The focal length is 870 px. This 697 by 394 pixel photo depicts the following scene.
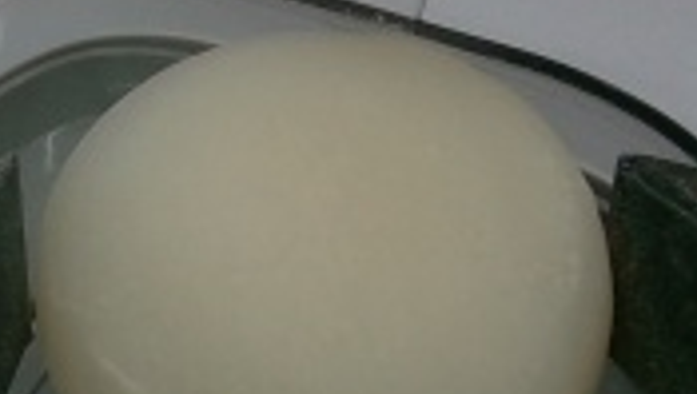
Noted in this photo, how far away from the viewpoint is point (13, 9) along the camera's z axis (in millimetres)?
115

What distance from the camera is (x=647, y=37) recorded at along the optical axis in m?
0.182

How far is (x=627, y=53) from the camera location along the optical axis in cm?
18.1

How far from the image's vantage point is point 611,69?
0.179m
